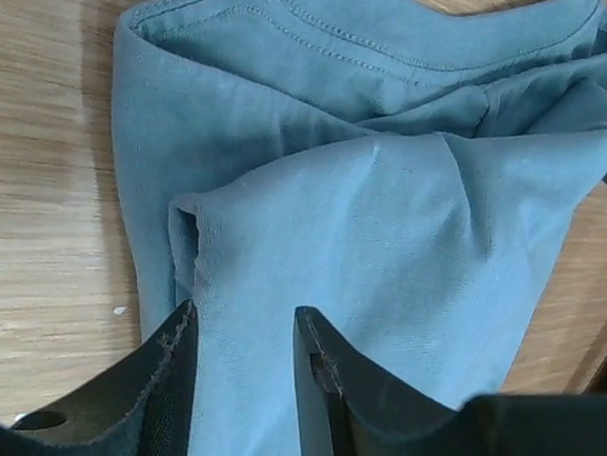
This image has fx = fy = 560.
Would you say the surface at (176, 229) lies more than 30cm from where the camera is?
no
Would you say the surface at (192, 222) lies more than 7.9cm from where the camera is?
yes
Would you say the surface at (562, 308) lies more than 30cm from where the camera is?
yes
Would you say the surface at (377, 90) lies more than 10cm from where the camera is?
yes
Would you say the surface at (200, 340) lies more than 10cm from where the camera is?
yes
